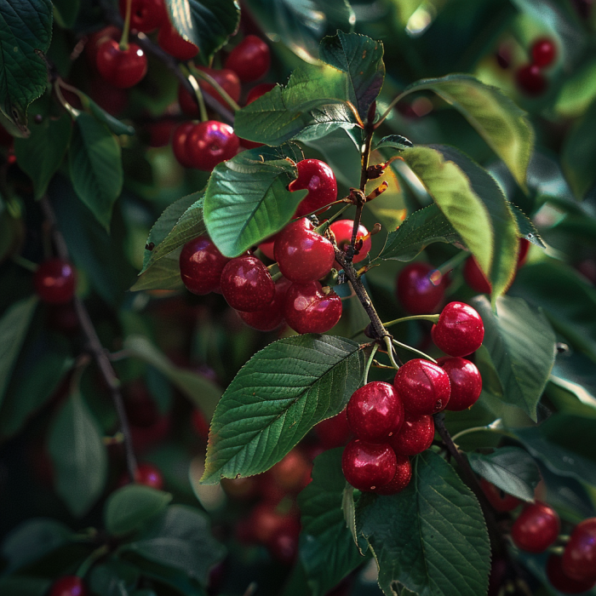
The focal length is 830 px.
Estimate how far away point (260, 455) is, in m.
0.275
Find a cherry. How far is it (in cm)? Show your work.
Position in the image: (303, 252)
Endpoints: (286, 226), (319, 278)
Size in pixels = √((319 − 286)² + (278 − 226)²) = 62 px
True size ≈ 2.1 cm
Distance from the camera = focal length × true size / size in pixels = 830 × 2.1 / 62 = 28.1 cm
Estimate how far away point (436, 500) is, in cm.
29.2
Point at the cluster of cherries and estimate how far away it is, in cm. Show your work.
Position in the image: (411, 404)
Endpoints: (352, 484), (479, 316)
Size in pixels = √((479 − 352)² + (484 − 316)²) = 211 px
True size ≈ 7.1 cm
Distance from the camera = focal length × true size / size in pixels = 830 × 7.1 / 211 = 27.9 cm
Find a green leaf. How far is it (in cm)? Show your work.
Position in the image: (279, 403)
Endpoints: (201, 479), (349, 340)
Size in pixels = √((349 − 201)² + (479 − 340)²) = 203 px
True size ≈ 6.9 cm
Distance from the camera = focal length × true size / size in pixels = 830 × 6.9 / 203 = 28.2 cm
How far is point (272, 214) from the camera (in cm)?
26.4
